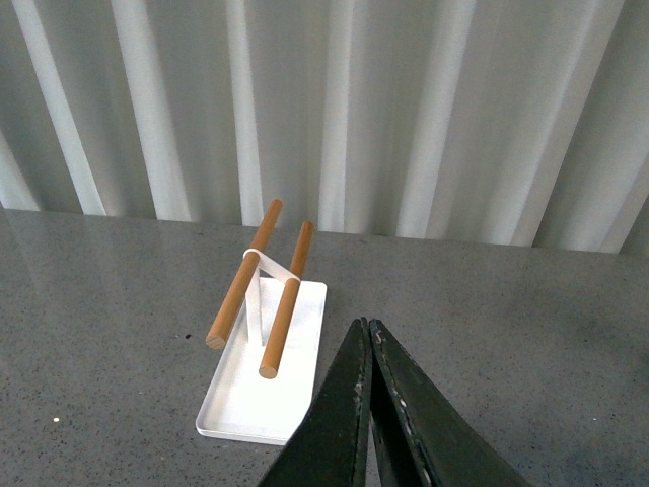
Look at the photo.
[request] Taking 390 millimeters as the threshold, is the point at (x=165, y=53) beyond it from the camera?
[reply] yep
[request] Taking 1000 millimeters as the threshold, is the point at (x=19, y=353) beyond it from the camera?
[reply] nope
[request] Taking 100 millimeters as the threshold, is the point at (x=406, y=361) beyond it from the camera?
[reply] nope
